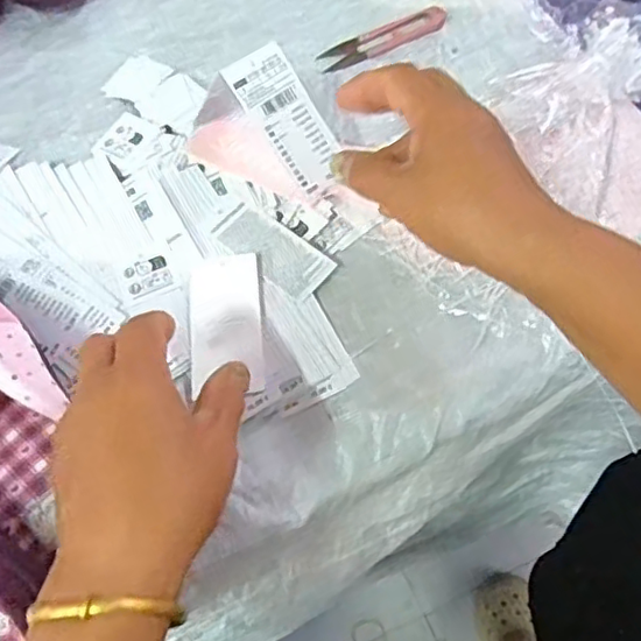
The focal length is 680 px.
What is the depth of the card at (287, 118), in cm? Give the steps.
Edge pixels: (246, 55), (332, 186)
Physical span ≈ 10.0 cm
Span in the image = √((332 − 246)² + (186 − 55)²) = 157 px
Depth = focal length × physical span / span in the image = 680 × 10.0 / 157 = 43.3 cm
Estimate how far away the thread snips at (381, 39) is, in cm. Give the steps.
Edge pixels: (317, 60), (443, 8)
Physical span ≈ 10.9 cm
Span in the image = √((443 − 317)² + (60 − 8)²) = 136 px
Depth = focal length × physical span / span in the image = 680 × 10.9 / 136 = 54.5 cm
